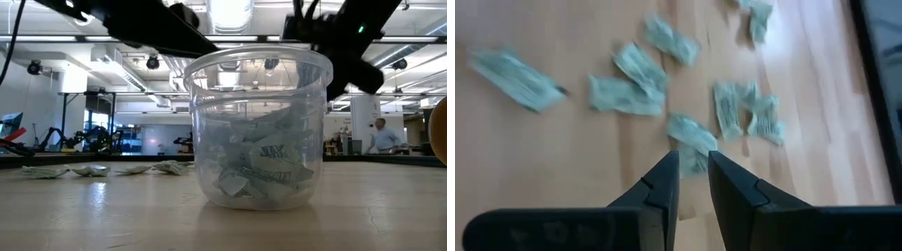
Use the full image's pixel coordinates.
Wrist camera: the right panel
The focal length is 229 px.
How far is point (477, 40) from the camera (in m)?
0.148
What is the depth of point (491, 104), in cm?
14.5
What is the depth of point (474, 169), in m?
0.136
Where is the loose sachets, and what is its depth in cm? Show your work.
Pixel: (639, 67)
Edges: (622, 49), (664, 93)
Apparent size = sqrt((664 - 622)^2 + (93 - 49)^2) = 61 px
Physical size: about 5.0 cm
Distance = focal length * physical size / apparent size = 229 * 5.0 / 61 = 18.8 cm
